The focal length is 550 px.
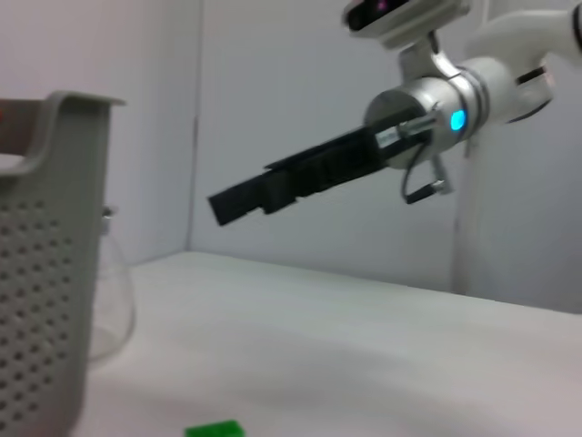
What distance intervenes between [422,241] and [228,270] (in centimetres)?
26.9

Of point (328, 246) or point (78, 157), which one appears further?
point (328, 246)

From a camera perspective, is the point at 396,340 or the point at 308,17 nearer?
the point at 396,340

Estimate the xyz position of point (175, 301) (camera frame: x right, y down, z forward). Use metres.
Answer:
(-0.119, 0.086, 0.600)

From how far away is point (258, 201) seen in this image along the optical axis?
307 millimetres

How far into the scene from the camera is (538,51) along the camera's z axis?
432 millimetres

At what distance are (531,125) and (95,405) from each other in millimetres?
611

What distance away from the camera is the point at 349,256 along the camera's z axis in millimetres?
794

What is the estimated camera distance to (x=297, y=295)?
0.657m

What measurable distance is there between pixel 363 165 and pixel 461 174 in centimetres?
47.3

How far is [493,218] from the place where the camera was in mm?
736

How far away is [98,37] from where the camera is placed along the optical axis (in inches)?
25.06

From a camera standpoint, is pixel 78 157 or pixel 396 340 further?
pixel 396 340

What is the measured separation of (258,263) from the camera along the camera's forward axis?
808 mm

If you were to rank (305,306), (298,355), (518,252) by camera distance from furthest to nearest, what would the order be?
(518,252) → (305,306) → (298,355)

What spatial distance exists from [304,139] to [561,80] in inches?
13.28

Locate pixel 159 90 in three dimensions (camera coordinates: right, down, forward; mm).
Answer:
(-170, -178, 752)

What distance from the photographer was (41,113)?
0.823ft

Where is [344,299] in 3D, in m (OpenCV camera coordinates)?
(0.070, 0.090, 0.652)

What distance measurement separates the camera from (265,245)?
32.72 inches

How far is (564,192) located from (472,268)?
0.487 feet

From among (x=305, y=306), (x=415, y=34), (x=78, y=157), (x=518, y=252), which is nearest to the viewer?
(x=78, y=157)

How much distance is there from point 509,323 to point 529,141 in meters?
0.250
